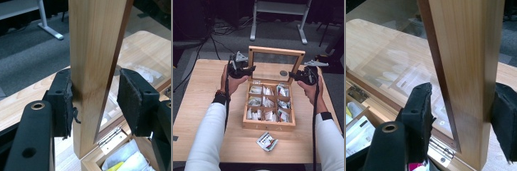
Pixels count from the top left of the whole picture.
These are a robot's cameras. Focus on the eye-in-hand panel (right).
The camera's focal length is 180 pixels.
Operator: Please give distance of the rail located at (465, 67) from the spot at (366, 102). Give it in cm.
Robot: 19.8 cm.
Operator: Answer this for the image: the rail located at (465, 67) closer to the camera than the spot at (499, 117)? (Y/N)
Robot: Y.
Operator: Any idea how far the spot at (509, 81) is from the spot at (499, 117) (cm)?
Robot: 26.3 cm.
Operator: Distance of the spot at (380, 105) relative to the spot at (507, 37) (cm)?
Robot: 154.1 cm.
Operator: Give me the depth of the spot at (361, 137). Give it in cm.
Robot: 21.9 cm.
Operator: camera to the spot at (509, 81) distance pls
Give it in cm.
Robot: 32.0 cm.
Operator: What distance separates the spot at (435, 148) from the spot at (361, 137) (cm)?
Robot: 9.6 cm.
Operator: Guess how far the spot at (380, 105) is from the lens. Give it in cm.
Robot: 22.7 cm.
